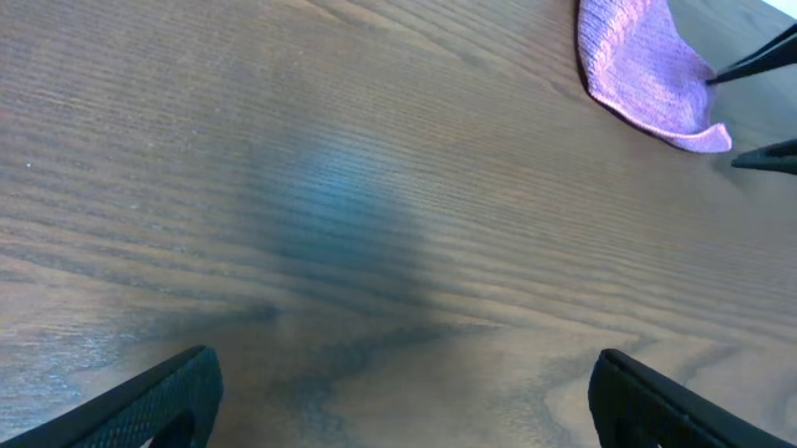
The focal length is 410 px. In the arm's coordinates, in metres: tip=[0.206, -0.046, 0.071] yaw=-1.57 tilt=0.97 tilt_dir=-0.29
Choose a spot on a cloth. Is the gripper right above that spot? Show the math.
Cloth: pixel (649, 74)
Spot straight below the gripper: (320, 389)
Offset right in the image ≈ 0.262 m
Offset up in the image ≈ 0.266 m
Image right, in the arm's axes = (cos(yaw), sin(yaw)) = (cos(-1.57), sin(-1.57)) = (0.001, -1.000)
Image up, in the arm's axes = (-sin(yaw), cos(yaw)) = (1.000, 0.001)
Move = offset right × image right + offset up × image up = 0.262 × (0.001, -1.000) + 0.266 × (1.000, 0.001) = (0.266, -0.262) m
New position = tip + move = (0.206, -0.046) + (0.266, -0.262) = (0.472, -0.308) m
Distance to move = √(0.266² + (-0.262)²) = 0.373 m
Lined up (within 0.02 m)? 0.373 ≥ 0.02, so no
